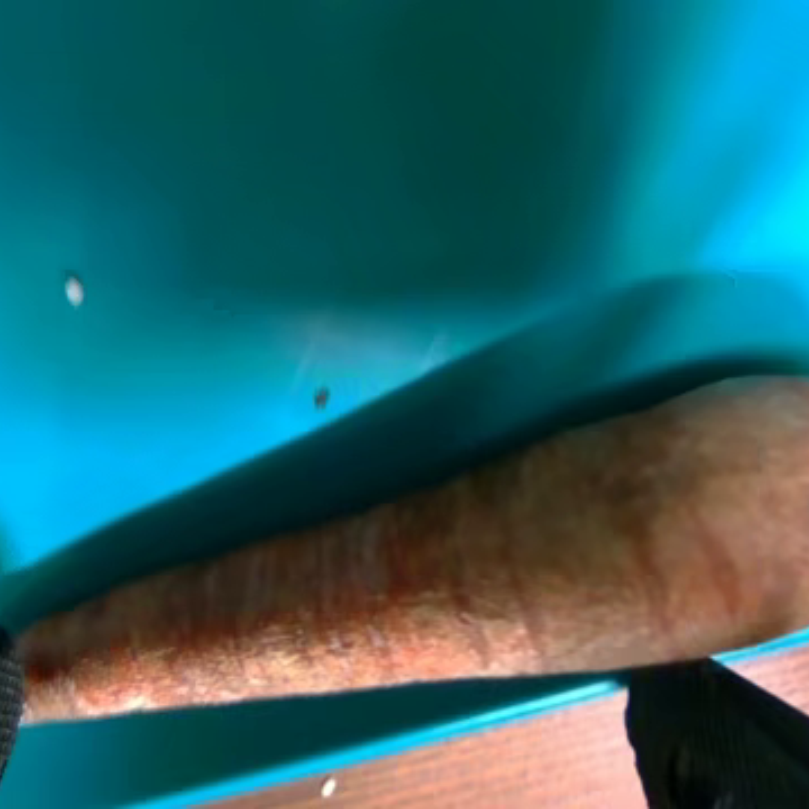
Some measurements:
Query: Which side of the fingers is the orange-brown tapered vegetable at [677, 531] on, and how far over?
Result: 3.4 cm right.
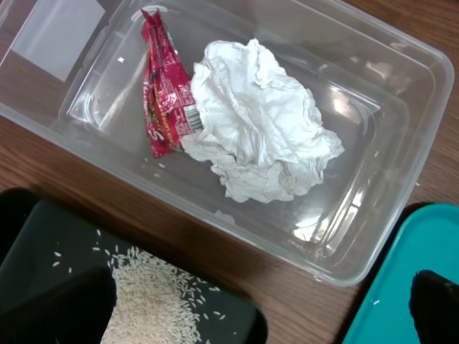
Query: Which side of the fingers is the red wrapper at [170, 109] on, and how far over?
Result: 8.9 cm left.
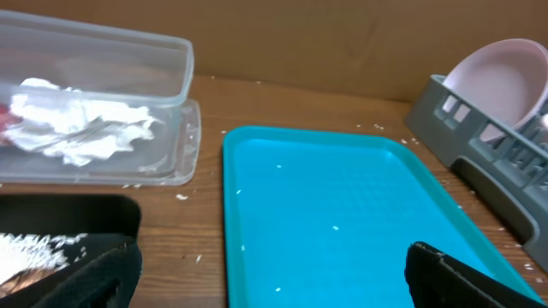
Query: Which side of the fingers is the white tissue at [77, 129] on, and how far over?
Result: 19.4 cm left.
